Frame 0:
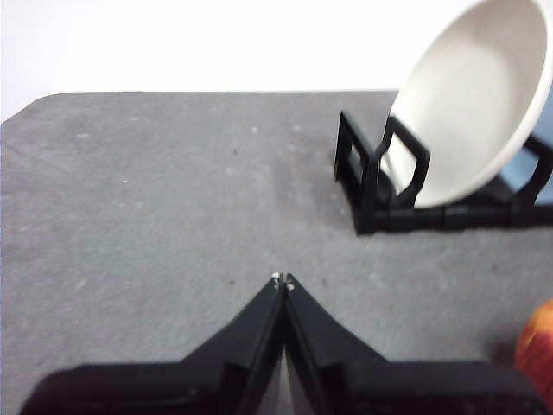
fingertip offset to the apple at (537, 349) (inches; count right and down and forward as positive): [5.2, 2.7, 2.0]
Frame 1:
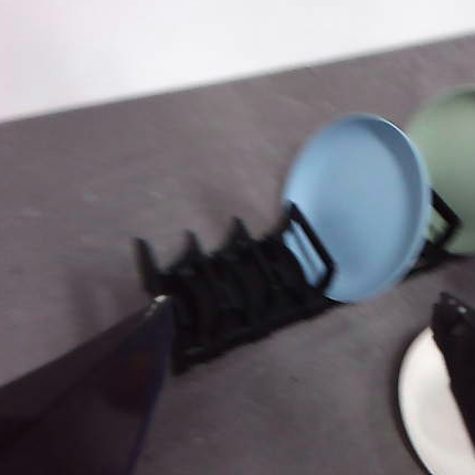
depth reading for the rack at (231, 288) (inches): 21.6
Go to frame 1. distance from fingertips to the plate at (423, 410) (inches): 16.1
